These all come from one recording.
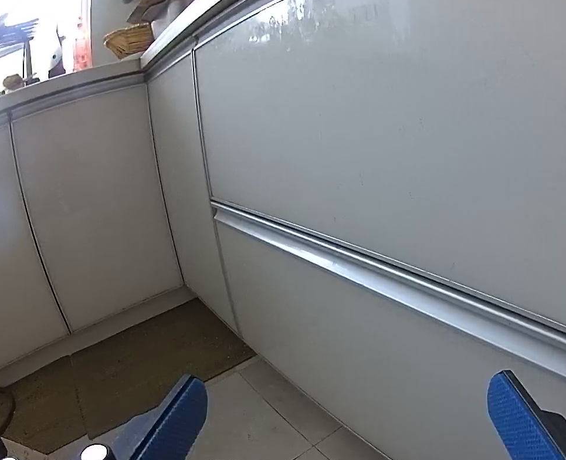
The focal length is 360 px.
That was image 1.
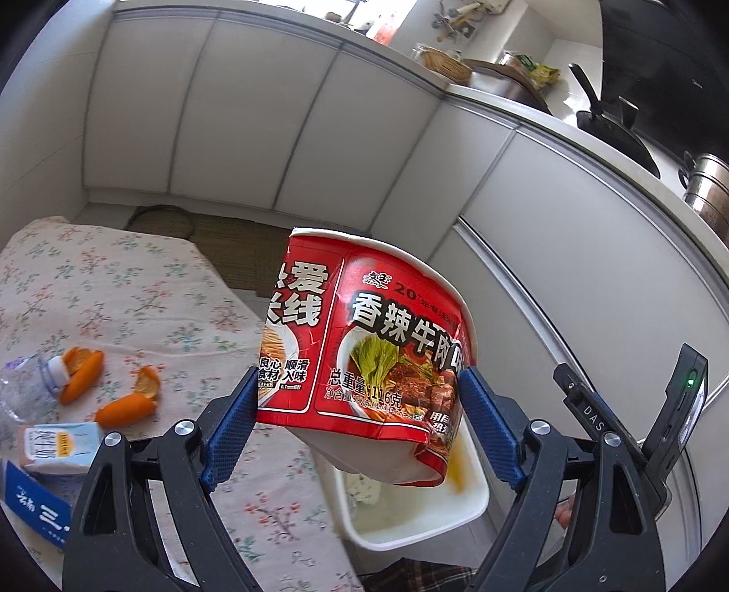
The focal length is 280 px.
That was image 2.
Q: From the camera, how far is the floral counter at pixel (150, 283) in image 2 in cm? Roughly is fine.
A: Looks like 31 centimeters.
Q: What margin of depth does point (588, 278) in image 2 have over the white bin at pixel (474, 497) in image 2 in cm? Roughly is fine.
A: That's about 9 centimeters.
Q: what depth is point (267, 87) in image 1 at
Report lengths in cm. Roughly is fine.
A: I'd say 44 centimeters.
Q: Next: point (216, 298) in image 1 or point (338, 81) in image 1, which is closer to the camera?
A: I'd say point (338, 81) in image 1.
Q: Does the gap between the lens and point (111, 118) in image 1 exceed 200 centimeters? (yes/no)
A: no
